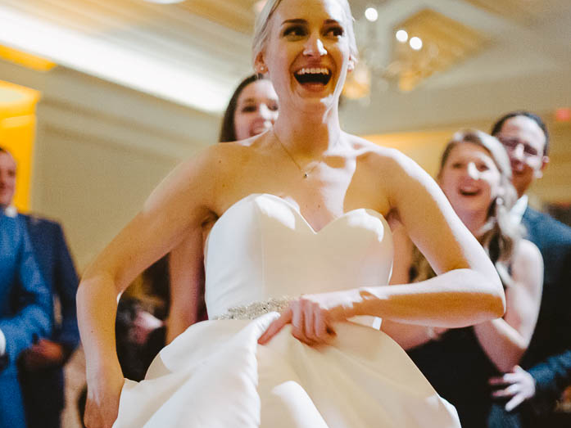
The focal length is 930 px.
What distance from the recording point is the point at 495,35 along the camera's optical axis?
375cm

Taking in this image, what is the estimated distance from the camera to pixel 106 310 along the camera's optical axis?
1.95 m

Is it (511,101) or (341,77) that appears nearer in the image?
(341,77)

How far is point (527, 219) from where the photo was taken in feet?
10.4

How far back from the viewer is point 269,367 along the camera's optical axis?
176cm

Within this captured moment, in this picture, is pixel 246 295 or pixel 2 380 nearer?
pixel 246 295

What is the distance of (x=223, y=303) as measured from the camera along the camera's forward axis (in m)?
2.01

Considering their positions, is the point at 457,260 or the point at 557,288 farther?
the point at 557,288

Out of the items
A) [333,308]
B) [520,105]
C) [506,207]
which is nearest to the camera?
[333,308]

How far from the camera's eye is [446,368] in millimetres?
2820

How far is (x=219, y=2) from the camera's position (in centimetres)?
405

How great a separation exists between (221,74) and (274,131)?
2027 mm

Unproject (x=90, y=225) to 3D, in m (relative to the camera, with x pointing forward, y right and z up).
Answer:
(4.03, -0.85, -0.05)

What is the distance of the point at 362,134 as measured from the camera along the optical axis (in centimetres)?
395

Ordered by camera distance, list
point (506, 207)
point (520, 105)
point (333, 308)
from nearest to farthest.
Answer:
point (333, 308) → point (506, 207) → point (520, 105)

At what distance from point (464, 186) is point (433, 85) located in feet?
3.19

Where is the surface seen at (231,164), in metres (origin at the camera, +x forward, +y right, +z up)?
(2.08, -0.12, 0.11)

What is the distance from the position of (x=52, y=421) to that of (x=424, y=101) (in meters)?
2.04

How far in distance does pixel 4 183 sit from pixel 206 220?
2.08 meters

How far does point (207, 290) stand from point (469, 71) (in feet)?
6.76

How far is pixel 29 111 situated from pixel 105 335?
7.47ft

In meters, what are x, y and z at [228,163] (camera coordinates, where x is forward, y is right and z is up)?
(2.08, -0.13, 0.11)

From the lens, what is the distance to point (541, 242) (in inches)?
122
